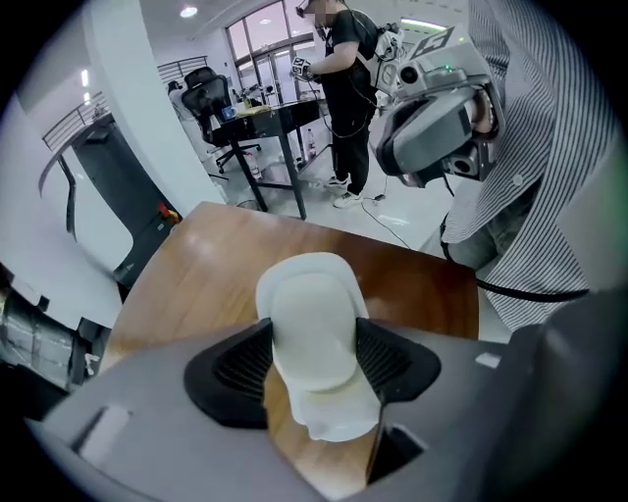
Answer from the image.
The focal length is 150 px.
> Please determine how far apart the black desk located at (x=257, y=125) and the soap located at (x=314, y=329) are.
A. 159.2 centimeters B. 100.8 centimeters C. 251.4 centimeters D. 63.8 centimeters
B. 100.8 centimeters
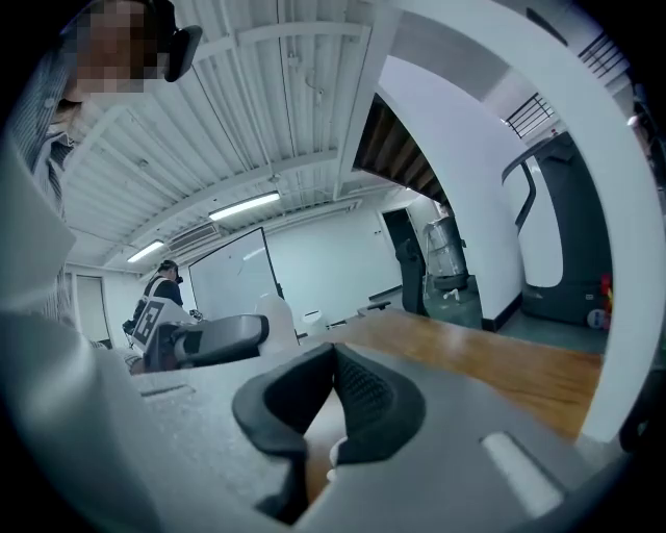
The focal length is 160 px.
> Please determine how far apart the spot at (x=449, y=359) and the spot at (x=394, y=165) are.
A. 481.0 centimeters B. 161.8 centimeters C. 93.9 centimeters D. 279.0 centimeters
D. 279.0 centimeters
